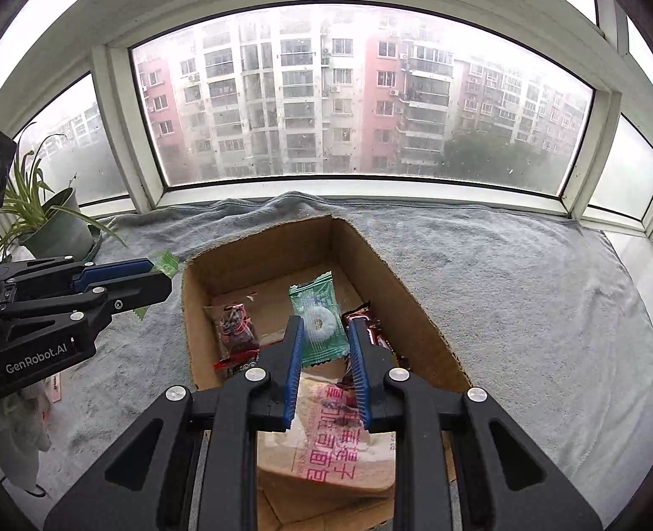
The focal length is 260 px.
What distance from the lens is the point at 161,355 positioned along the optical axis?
219mm

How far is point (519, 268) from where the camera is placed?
0.293 meters

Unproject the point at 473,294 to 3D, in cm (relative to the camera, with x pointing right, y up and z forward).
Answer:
(17.1, -3.4, 26.8)

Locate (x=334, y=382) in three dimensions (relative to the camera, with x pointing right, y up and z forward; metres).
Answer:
(0.006, -0.083, 0.173)

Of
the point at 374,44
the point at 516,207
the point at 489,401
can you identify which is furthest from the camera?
the point at 516,207

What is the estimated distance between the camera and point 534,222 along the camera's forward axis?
14.36 inches

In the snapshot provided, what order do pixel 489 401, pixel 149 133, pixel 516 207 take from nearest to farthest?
1. pixel 489 401
2. pixel 149 133
3. pixel 516 207

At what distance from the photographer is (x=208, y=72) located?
0.879ft

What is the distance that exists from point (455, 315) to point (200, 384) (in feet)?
0.811

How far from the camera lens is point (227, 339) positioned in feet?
0.652

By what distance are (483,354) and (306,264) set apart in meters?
0.215

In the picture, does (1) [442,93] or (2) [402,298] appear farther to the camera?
(1) [442,93]

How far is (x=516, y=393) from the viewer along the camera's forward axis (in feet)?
0.600

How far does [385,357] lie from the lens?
92 millimetres

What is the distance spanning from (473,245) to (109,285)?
1.285 feet

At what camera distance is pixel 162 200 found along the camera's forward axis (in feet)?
1.282

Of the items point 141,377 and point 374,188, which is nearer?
point 141,377

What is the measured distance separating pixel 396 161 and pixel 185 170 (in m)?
0.356

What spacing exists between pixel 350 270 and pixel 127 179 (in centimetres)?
38.1

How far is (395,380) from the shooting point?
0.076 m

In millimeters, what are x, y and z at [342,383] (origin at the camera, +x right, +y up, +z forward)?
(11, -83, 170)

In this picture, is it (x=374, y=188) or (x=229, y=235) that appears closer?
(x=229, y=235)

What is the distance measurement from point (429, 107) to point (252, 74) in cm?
25.9
